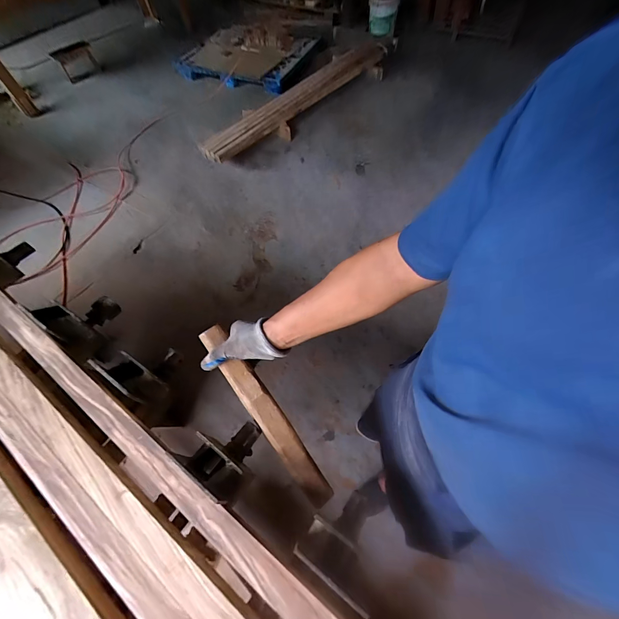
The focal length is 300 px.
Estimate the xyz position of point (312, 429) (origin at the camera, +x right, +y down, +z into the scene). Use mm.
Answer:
(15, 520, 1323)

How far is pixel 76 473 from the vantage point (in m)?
0.500

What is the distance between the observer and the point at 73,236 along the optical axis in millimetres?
1897

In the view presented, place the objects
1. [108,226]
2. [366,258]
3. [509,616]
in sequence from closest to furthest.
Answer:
[366,258], [509,616], [108,226]

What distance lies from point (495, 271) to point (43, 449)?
717mm

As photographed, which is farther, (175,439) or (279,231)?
(279,231)

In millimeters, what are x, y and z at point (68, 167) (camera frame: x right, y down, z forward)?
(-1725, -1021, 2183)

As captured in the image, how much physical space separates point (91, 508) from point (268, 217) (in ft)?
5.905

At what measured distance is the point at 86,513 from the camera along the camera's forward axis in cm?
47.1

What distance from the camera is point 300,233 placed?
1.838 m

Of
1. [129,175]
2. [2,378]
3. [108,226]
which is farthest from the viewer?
[129,175]

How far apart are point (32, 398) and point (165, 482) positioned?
0.317 m

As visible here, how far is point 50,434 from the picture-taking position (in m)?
0.531

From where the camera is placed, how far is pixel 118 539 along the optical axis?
0.450 metres

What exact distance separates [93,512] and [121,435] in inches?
4.37

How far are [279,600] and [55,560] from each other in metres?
0.329

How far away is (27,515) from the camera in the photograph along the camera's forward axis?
0.472 meters

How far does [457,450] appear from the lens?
315 millimetres

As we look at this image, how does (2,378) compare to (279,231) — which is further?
(279,231)

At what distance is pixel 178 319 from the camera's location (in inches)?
66.13

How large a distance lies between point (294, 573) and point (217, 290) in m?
1.482

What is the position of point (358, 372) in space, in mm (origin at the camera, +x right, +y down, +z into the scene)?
(228, 291, 1410)

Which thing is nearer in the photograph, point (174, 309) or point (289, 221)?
point (174, 309)
